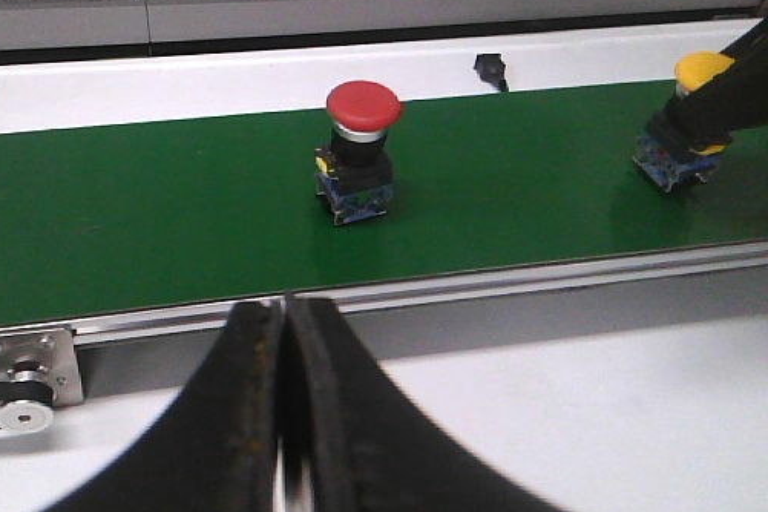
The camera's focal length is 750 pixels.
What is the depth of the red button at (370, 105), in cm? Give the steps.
True span ≈ 3.7 cm
Opposite edges: (327, 105), (402, 105)
Apparent span = 402 − 327 = 75 px
Distance from the camera = focal length × true span / apparent span = 750 × 3.7 / 75 = 37.0 cm
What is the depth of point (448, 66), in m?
0.66
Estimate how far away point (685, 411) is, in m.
0.42
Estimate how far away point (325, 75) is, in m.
0.64
